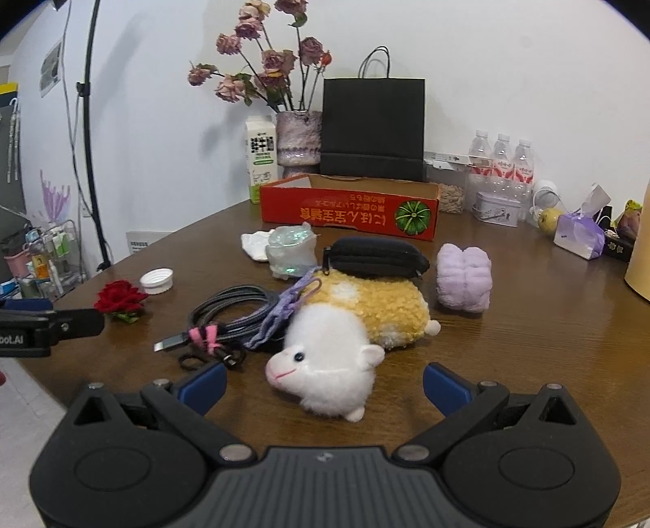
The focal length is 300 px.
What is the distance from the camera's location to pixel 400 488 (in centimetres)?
4.5

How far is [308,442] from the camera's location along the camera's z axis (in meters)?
0.160

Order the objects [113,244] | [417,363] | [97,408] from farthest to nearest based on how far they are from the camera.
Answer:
[113,244] → [417,363] → [97,408]

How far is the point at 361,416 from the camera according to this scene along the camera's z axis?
173 mm

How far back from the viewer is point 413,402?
186 mm

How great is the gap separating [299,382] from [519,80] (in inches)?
35.43

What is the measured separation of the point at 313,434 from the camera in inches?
6.51

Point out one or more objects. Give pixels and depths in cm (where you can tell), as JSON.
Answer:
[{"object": "black pouch", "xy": [377, 257], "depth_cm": 21.8}, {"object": "coiled cable", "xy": [226, 312]}, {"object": "tin", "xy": [498, 207], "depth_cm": 60.3}]

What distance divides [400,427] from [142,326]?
0.253m

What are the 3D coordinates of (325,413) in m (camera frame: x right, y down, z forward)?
(0.000, 0.069, 0.165)

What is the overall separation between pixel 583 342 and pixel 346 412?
265 mm

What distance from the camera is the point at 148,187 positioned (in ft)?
3.357

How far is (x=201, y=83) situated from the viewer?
62.3 cm

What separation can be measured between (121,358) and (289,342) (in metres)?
0.163

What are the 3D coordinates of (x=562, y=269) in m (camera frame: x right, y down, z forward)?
(0.399, -0.040, 0.393)

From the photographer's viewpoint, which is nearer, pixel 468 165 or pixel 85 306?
pixel 85 306

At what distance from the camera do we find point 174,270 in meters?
0.380
